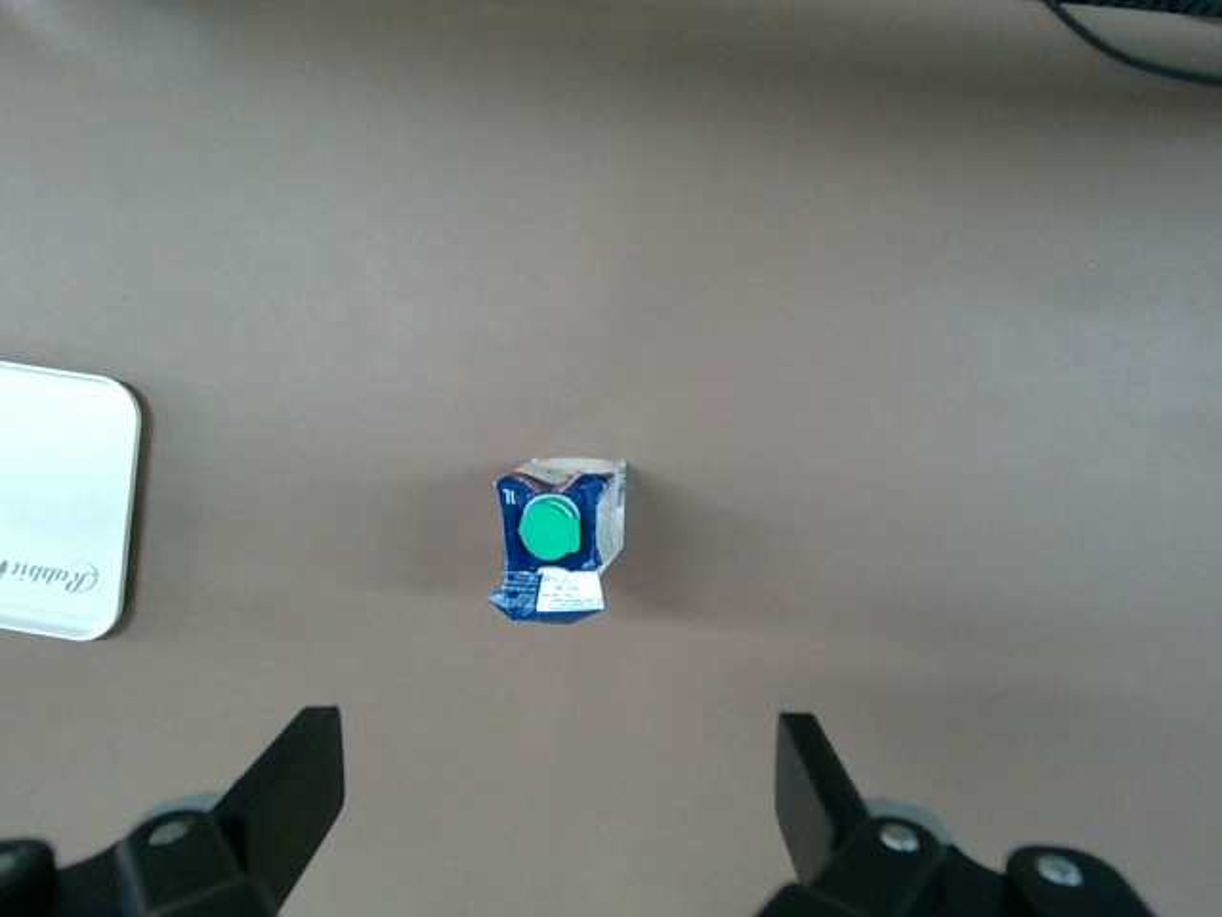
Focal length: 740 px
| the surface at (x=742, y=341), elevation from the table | 0 cm |
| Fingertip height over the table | 42 cm |
